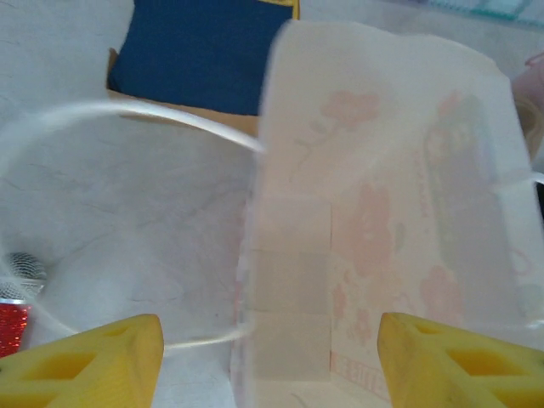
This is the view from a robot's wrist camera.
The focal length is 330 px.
lens-to-surface at [404, 362] distance	77 millimeters.
camera-to-surface at [308, 314] distance	370 millimeters.
the surface at [46, 188] depth value	374 millimeters.
